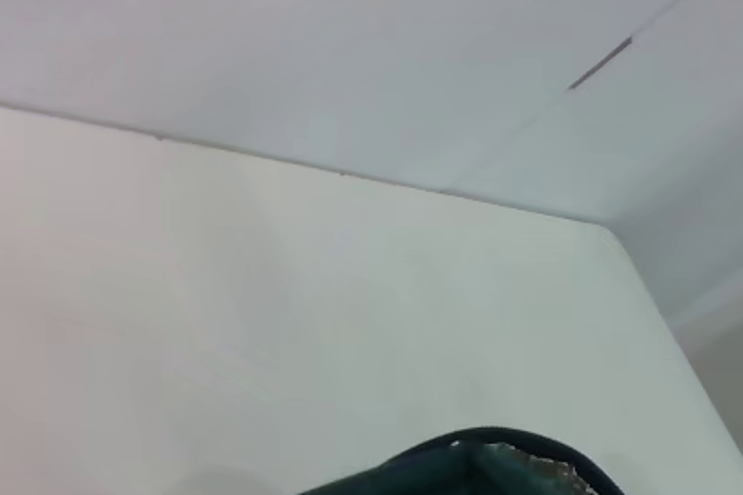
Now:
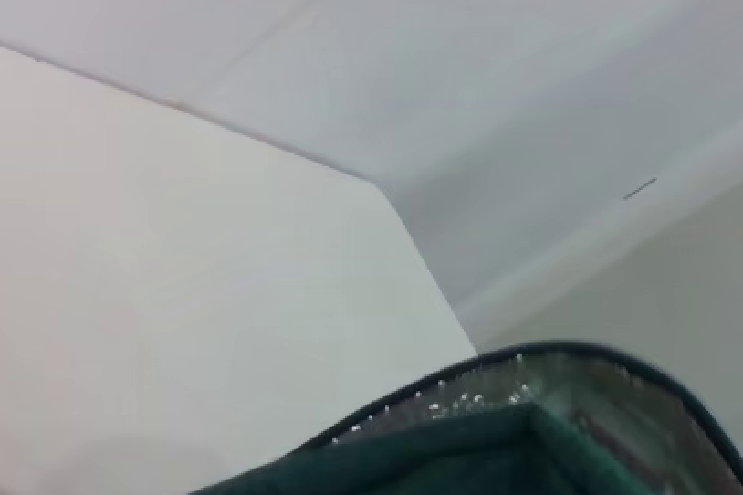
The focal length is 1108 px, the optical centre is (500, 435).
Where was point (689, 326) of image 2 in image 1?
out of view
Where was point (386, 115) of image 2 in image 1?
[614, 174]
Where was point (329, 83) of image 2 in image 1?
[566, 157]
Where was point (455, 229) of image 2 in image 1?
[677, 252]
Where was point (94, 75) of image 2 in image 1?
[382, 178]
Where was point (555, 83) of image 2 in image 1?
out of view
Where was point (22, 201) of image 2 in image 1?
[339, 298]
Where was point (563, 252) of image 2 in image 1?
out of view
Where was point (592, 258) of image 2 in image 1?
out of view
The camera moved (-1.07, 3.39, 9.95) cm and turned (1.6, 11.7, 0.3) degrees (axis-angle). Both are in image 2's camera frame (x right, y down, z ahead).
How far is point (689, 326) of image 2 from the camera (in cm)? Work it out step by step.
Match in image 1: out of view, so can't triangulate
Estimated depth: about 124.8 cm
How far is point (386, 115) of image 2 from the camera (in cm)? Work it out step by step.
Match in image 1: (614, 174)
Lens distortion: small
With the camera's turn undone = (614, 174) rotated by (-1.6, -11.7, -0.3) degrees = (386, 207)
Parallax in y = 207 - 115 = 92 px
Pixels from centre = 207 - 435 = -228 px
Depth = (focal length * move down - pixels from centre * move ahead) / parallax = (1108 * 3.39 - (-228) * 9.95) / 92 = (3756.12 - (-2268.6)) / 92 = 6024.72 / 92 = 65.5 cm
